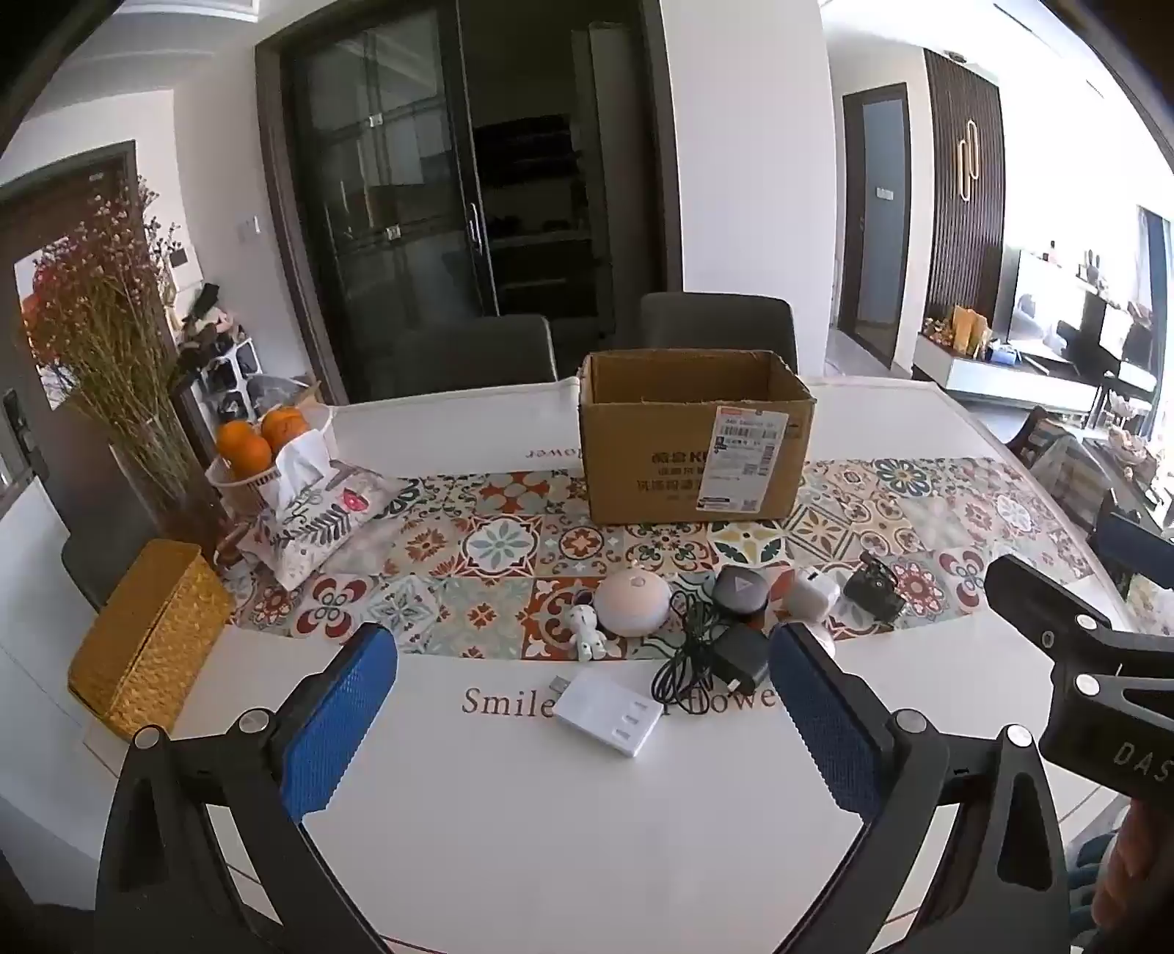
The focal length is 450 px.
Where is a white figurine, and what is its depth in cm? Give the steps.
Location: (580, 617)
Opposite edges: (578, 605), (594, 659)
Size in the image = √((594 - 578)² + (659 - 605)²) = 56 px
Actual size ≈ 4.9 cm
Depth = focal length × actual size / size in the image = 450 × 4.9 / 56 = 39.4 cm
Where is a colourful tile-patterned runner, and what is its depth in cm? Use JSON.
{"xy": [475, 564], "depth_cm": 47.9}
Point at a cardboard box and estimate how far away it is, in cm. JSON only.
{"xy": [654, 442], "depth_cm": 43.2}
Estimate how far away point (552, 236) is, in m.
2.609
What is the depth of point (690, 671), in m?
0.349
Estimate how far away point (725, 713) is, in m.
0.320
